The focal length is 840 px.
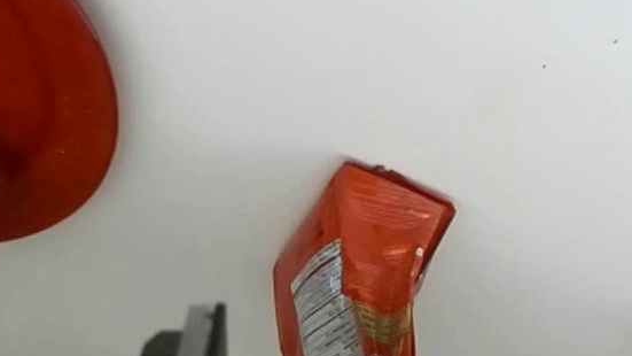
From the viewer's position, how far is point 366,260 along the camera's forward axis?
42.6cm

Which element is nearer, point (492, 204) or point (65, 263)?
point (492, 204)

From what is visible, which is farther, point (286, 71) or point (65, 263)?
point (65, 263)

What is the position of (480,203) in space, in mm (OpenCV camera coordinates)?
(93, 15, 478)

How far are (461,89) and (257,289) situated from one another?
0.204 metres

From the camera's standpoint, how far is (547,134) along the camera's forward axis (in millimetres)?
441

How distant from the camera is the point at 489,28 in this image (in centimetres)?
40.0

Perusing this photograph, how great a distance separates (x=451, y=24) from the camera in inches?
15.78

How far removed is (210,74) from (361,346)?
15.7cm

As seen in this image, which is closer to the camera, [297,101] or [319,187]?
[297,101]

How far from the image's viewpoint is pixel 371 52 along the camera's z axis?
0.415 m

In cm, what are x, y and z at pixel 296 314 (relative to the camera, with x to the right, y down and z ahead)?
(-1.1, 7.6, 46.2)

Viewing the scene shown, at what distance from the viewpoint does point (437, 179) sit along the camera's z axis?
0.468 meters

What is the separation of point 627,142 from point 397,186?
12.0 centimetres

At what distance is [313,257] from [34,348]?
11.15 inches

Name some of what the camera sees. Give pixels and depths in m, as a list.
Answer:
- pack (350,323): 0.430 m
- red plate (64,140): 0.452 m

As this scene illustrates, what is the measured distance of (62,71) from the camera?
0.423 m

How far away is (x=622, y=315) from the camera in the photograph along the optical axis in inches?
21.12
